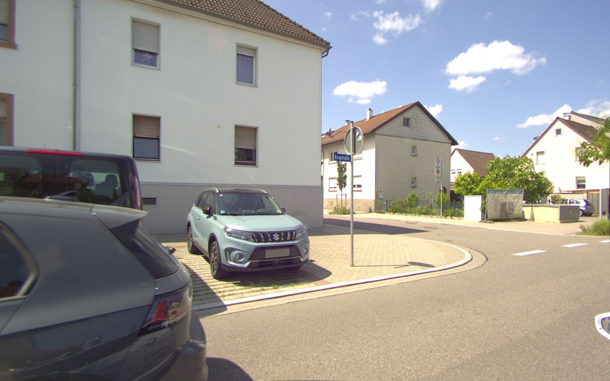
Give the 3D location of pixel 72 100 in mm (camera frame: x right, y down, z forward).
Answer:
(-7132, -2708, 9516)

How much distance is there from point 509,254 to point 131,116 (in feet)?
39.9

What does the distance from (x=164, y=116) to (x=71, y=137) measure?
8.92ft

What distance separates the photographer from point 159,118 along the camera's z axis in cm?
1064

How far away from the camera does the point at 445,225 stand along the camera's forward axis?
16.2 meters

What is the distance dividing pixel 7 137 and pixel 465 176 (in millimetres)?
22829

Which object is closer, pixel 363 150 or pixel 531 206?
pixel 531 206

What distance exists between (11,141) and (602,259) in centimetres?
1598

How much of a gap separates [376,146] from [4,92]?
81.3 ft

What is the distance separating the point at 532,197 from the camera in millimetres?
22440

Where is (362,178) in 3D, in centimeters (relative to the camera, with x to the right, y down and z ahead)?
(531, -128, 2977)

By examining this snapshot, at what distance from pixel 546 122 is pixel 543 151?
3.09 meters

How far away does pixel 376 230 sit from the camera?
47.2 feet

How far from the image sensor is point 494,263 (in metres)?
7.31

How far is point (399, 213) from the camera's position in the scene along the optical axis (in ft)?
81.6

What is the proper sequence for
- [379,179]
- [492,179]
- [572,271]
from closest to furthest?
[572,271]
[492,179]
[379,179]

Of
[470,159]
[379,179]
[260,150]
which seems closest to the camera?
[260,150]

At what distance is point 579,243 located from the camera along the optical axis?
402 inches

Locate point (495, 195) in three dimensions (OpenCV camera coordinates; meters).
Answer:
(11.79, 0.15, 19.58)

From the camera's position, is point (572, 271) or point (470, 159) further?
point (470, 159)

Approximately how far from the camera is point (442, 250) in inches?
347

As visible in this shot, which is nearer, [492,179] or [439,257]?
[439,257]

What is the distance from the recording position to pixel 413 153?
101 feet
